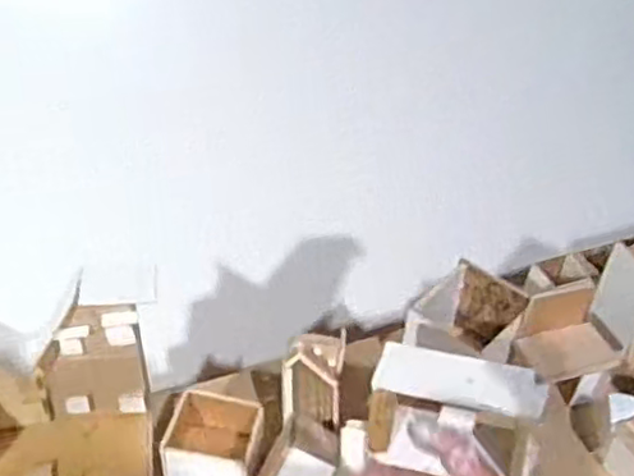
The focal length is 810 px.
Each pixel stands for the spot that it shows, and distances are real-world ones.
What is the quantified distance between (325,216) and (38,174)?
0.39 m

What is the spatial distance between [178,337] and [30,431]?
446 mm

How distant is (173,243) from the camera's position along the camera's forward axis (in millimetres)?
1091

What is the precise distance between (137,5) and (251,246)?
0.34 metres

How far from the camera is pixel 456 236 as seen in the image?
4.213ft

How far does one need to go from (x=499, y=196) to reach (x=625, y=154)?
0.21m

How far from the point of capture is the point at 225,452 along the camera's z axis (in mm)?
659

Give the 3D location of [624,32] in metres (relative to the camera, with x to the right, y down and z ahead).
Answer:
(0.497, -0.330, 1.291)

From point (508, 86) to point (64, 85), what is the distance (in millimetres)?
669

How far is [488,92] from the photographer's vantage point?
1.27m

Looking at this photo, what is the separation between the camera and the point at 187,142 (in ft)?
3.55

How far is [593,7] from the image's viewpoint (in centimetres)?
129.3

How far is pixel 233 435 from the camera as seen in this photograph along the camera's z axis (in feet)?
2.19

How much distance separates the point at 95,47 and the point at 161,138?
13.9 cm

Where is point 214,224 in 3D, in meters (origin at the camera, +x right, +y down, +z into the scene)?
(-0.138, -0.018, 1.102)

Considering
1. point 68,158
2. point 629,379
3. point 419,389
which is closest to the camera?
point 419,389

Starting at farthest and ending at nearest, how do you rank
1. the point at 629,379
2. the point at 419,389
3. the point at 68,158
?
the point at 68,158 > the point at 629,379 > the point at 419,389

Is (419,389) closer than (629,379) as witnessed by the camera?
Yes

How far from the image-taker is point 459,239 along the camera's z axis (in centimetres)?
128.4

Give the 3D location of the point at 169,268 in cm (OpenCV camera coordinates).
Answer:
(-19.7, 4.1, 108.9)

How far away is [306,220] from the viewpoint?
3.752ft

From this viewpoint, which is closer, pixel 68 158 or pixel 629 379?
pixel 629 379
